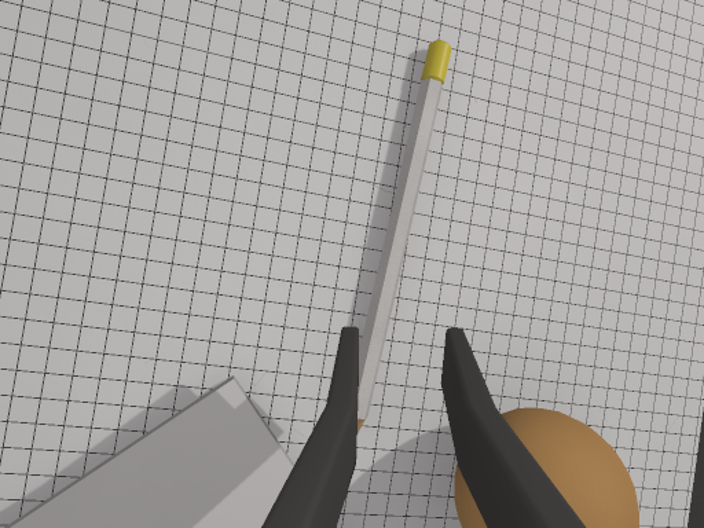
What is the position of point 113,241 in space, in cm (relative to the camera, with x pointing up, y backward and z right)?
(0.7, -15.6, -7.8)

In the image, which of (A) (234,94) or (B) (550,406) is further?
(B) (550,406)

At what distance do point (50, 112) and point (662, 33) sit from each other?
9.40 inches

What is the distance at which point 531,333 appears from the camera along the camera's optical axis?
0.190m

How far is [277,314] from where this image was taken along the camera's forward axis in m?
0.168

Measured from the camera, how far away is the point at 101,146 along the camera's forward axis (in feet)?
0.507

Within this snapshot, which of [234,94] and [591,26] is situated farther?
[591,26]

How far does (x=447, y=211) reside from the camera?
0.596 feet

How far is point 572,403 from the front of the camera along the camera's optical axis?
195 mm

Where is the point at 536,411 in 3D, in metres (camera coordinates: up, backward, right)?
(-0.050, -0.160, 0.062)

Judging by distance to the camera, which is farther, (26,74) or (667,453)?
(667,453)

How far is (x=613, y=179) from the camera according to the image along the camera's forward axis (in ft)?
0.651

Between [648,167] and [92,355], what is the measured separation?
0.226 meters

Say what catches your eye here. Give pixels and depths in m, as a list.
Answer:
- pencil [400, 222]: 0.169 m
- ball [568, 468]: 0.138 m

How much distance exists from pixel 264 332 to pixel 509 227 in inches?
4.02

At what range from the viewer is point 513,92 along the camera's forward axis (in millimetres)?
188

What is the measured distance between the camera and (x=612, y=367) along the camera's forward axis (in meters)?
0.199

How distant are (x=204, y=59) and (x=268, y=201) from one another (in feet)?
0.170
